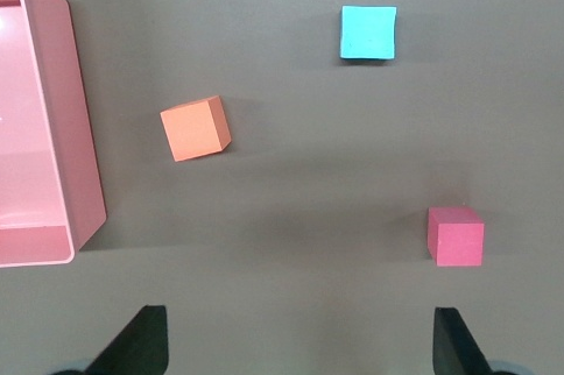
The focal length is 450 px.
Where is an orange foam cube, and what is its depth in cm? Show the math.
Pixel: (196, 127)
Opposite edges: (189, 103), (203, 155)
Size in pixels = sqrt((203 - 189)**2 + (155 - 103)**2) = 54 px
Actual size ~ 6.4 cm
Distance = focal length * actual size / size in pixels = 450 * 6.4 / 54 = 53.3 cm
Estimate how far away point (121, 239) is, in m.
0.63
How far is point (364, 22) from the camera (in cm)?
51.8
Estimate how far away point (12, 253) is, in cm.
55.3
